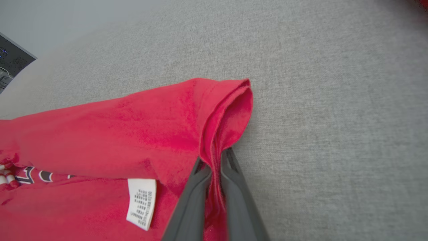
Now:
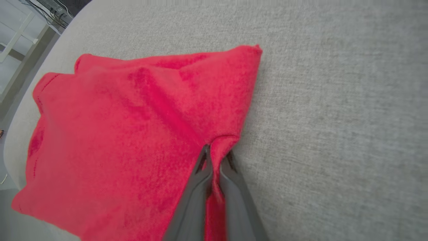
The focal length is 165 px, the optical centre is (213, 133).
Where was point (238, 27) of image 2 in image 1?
[109, 79]
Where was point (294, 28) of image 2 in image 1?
[134, 77]
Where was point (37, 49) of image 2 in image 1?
out of view
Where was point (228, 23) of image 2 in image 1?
[105, 77]
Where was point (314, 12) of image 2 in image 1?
[144, 66]
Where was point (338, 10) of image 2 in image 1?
[154, 64]
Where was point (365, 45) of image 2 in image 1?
[160, 81]
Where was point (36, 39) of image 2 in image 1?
out of view
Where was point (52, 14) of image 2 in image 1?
out of view
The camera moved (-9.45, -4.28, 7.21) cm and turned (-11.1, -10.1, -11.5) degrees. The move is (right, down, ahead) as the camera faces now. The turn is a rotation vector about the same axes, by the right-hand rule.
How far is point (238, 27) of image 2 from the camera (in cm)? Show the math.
Same point in image 1: (109, 79)
Lens distortion: small
With the camera's turn undone = (109, 79) rotated by (11.1, 10.1, 11.5) degrees = (154, 30)
Disparity in x = 154 - 238 = -84 px
Pixels from centre = 154 - 213 = -59 px
Depth = (focal length × move right - pixels from centre × move ahead) / disparity = (165 × (-9.45) - (-59) × 7.21) / (-84) = (-1559.25 - (-425.39)) / (-84) = -1133.86 / (-84) = 13.5 cm
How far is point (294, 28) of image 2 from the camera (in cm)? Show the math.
Same point in image 1: (134, 77)
Lens distortion: small
With the camera's turn undone = (134, 77) rotated by (11.1, 10.1, 11.5) degrees = (178, 31)
Disparity in x = 178 - 294 = -116 px
Pixels from centre = 178 - 213 = -35 px
Depth = (focal length × move right - pixels from centre × move ahead) / disparity = (165 × (-9.45) - (-35) × 7.21) / (-116) = (-1559.25 - (-252.35)) / (-116) = -1306.9 / (-116) = 11.3 cm
